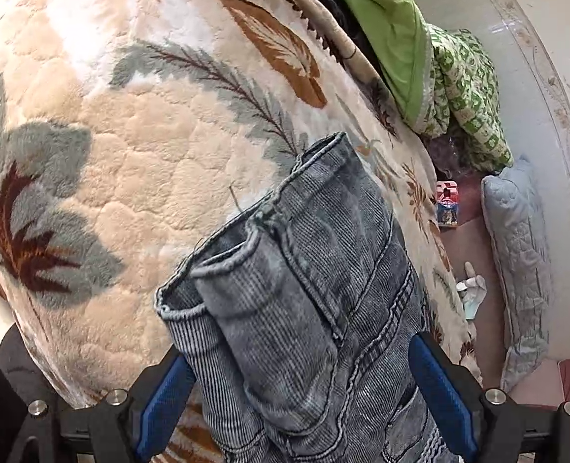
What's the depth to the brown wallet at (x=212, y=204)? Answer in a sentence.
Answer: I can't answer that: there isn't a brown wallet in the photo.
Locate the grey washed-denim pants and estimate the distance from the camera (inches).
Answer: (x=305, y=334), 4.1 inches
Tell me how far into the scene pixel (x=75, y=122) sits, measured from the camera. Tell me briefly.
Answer: 4.2 inches from the camera.
